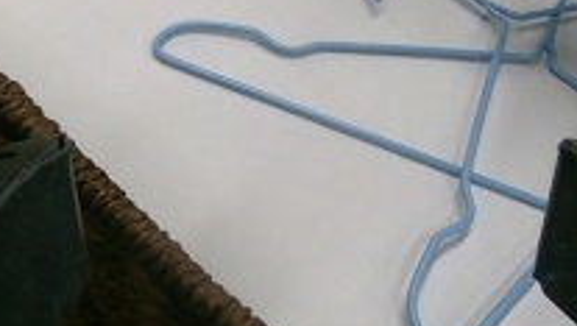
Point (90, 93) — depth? 29.5 centimeters
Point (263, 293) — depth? 24.3 centimeters
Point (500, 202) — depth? 29.1 centimeters
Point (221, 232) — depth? 25.8 centimeters
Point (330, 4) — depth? 36.2 centimeters
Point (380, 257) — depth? 26.2 centimeters
